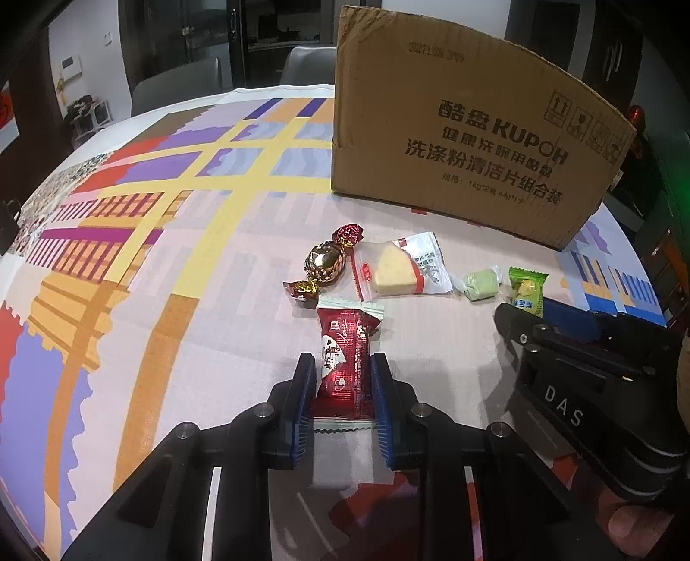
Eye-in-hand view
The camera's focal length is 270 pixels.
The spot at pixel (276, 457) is 5.2 centimeters above the table.
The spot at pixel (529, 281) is 2.5 centimeters above the table.
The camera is 12.8 centimeters above the table.
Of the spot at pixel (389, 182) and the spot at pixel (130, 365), the spot at pixel (389, 182) is higher.
